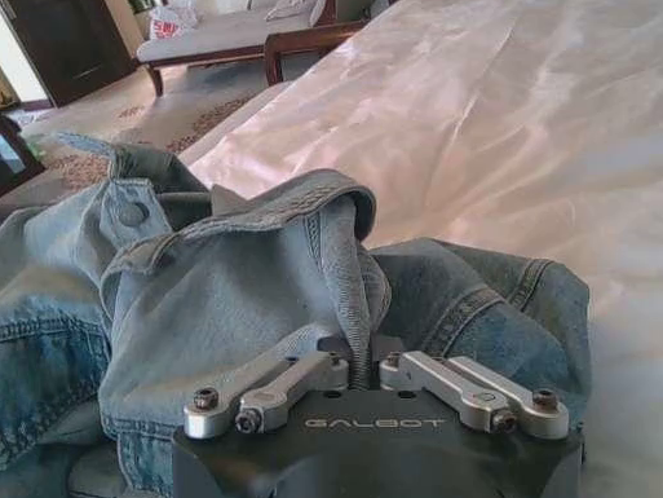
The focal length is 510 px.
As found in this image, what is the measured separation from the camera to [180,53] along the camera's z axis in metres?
3.52

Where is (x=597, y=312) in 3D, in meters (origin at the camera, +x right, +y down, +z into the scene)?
(0.221, 0.053, 0.420)

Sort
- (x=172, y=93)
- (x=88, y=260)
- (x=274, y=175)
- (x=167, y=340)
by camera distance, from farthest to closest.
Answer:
(x=172, y=93)
(x=274, y=175)
(x=88, y=260)
(x=167, y=340)

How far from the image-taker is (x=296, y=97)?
1014 mm

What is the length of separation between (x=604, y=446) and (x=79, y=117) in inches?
173.47

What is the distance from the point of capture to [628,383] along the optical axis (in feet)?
1.20

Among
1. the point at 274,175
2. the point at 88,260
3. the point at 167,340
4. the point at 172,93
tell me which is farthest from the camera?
the point at 172,93

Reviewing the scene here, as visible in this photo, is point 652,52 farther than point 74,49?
No

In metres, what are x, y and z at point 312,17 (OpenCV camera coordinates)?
(-0.118, -1.398, 2.994)

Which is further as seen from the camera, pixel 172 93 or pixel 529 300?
pixel 172 93

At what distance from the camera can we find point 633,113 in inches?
24.76

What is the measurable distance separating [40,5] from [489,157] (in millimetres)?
4771

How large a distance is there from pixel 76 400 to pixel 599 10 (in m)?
1.16

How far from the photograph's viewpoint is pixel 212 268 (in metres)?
0.28

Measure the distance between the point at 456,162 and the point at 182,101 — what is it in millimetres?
3343

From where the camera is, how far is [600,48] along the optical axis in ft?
2.84

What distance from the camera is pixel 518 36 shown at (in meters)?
0.99

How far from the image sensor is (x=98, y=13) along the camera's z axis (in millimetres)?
4532

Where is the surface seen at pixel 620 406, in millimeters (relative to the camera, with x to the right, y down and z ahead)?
(201, 110, 353)

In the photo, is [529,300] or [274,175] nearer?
[529,300]

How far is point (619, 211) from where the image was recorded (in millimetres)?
509

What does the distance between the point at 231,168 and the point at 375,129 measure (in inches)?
9.13

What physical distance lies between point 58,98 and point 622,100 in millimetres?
4743
